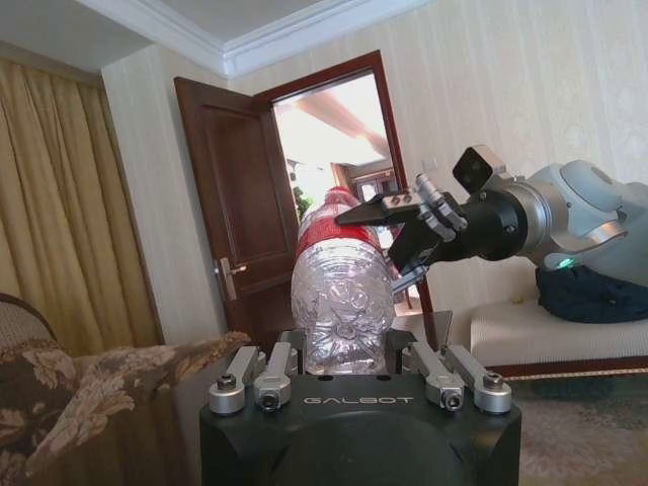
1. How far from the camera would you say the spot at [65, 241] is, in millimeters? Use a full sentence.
The spot at [65, 241] is at a depth of 2341 millimeters.
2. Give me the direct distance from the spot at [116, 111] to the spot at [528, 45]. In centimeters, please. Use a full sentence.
The spot at [528, 45] lies at a distance from the spot at [116, 111] of about 242.0 centimeters.
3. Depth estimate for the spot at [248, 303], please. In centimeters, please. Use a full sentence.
The estimated depth of the spot at [248, 303] from the camera is 232.0 centimeters.
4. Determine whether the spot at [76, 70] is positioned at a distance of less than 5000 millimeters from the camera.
yes
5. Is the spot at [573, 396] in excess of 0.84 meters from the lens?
yes
